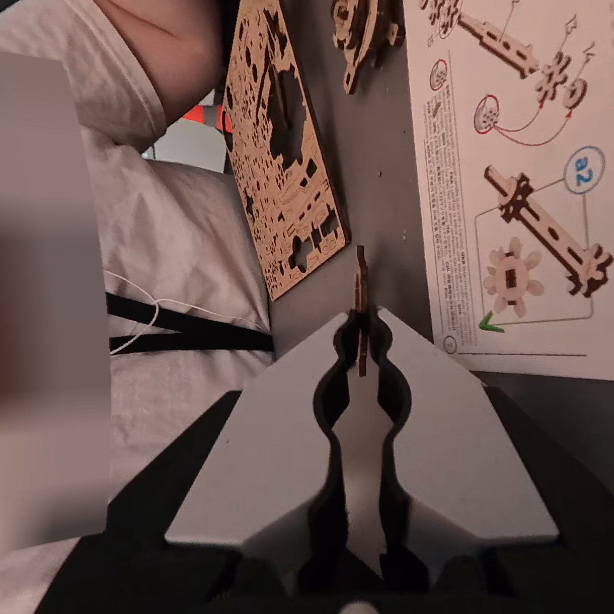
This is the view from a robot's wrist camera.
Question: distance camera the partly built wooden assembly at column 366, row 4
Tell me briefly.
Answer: I'd estimate 15.6 centimeters.

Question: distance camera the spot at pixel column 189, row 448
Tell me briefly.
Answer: I'd estimate 8.2 centimeters.

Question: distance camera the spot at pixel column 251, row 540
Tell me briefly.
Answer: I'd estimate 6.3 centimeters.

